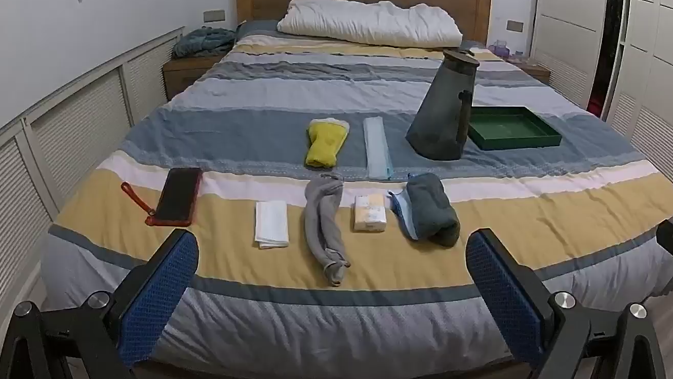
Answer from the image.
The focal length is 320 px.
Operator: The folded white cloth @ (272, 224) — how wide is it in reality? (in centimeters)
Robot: 5.1 centimeters
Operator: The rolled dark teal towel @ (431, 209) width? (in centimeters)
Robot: 8.7 centimeters
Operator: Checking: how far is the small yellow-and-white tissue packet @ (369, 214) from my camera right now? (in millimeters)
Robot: 506 millimeters
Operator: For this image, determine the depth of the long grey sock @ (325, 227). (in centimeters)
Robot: 45.5 centimeters
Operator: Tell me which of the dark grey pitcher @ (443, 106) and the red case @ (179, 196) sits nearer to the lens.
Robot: the red case
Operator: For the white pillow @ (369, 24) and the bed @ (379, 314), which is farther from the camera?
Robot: the white pillow
